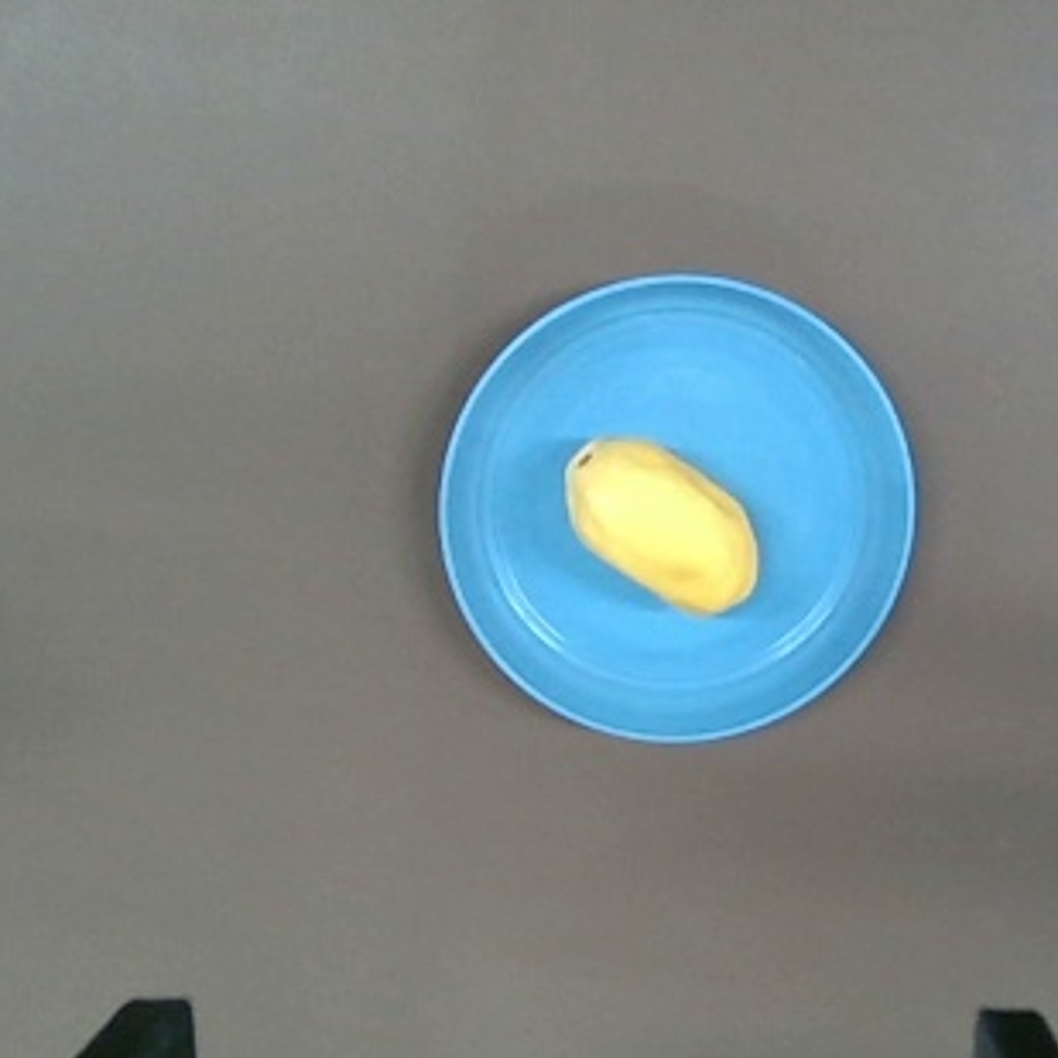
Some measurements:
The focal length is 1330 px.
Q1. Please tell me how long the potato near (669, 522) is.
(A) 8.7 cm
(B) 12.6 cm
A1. A

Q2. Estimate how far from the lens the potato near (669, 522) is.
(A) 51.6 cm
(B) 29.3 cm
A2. A

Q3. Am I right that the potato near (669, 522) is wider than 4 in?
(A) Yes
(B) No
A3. B

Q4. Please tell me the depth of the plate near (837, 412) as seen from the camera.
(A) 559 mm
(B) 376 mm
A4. A

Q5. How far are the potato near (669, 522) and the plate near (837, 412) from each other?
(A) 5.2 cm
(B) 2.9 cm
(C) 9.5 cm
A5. C

